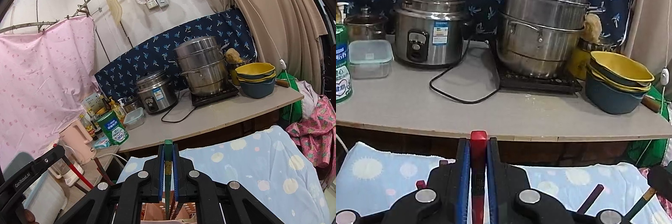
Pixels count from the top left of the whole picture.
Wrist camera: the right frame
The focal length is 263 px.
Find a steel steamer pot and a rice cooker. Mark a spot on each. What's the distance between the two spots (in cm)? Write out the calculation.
Steel steamer pot: at (542, 22), depth: about 72.3 cm
Rice cooker: at (430, 32), depth: about 79.1 cm
Offset in the image plane: about 33.1 cm
Depth offset = 79.1 - 72.3 = 6.8 cm
Straight-line distance = sqrt(offset in the image plane^2 + depth offset^2) = sqrt(33.1^2 + 6.8^2) = 33.8 cm
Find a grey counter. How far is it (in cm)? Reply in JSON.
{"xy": [434, 110], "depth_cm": 65.2}
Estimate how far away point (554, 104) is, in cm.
77.0
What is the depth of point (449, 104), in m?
0.689
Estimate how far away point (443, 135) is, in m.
0.587
